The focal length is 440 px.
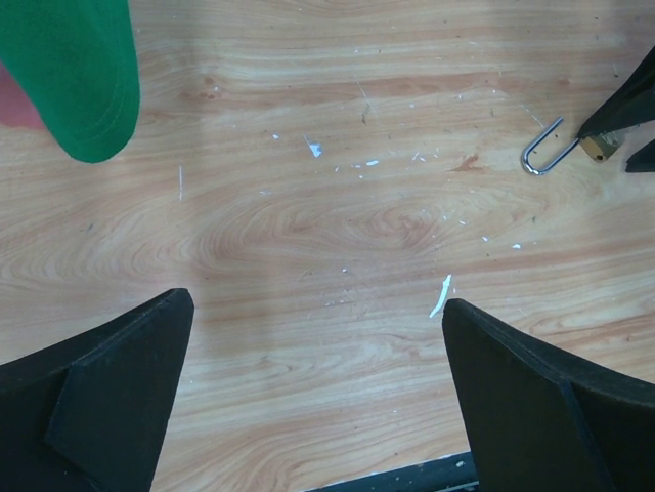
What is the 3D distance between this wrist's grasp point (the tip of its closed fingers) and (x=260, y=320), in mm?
149

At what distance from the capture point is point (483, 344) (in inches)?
4.44

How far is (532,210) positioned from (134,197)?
0.286 meters

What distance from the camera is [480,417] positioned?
0.376ft

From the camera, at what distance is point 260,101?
0.304m

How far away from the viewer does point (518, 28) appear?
0.352 m

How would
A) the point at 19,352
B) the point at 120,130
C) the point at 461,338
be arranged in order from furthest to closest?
the point at 19,352, the point at 120,130, the point at 461,338

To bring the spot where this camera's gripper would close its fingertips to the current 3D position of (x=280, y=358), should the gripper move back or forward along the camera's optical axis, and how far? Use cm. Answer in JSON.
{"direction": "forward", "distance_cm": 14.1}

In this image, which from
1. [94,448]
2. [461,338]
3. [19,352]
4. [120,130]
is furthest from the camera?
[19,352]

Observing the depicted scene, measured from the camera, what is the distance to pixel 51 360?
0.277 ft

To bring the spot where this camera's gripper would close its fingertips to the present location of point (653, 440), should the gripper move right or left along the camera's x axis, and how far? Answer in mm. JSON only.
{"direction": "right", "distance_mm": 46}

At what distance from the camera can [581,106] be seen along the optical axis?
0.357 meters

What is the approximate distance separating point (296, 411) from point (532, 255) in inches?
8.15

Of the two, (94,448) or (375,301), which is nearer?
(94,448)

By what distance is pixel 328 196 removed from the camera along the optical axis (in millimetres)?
307

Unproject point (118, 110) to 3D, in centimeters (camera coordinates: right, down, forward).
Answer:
(-8.2, -5.3, 17.0)

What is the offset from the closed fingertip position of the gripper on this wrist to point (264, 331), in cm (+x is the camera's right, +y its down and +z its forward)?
(-3.7, 3.6, 14.0)

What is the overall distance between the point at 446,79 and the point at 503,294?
166 millimetres

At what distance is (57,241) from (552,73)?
0.381m

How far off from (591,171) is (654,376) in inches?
6.57

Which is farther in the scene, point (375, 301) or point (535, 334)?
point (535, 334)

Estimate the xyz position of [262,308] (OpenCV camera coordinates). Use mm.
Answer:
(-43, 41, 291)

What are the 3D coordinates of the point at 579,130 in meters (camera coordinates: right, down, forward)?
(0.194, -0.089, 0.344)

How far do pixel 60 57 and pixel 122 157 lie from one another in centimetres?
14.9

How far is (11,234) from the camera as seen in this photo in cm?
26.4

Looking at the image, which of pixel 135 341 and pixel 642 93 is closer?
pixel 135 341

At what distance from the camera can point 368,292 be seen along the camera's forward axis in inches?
12.06
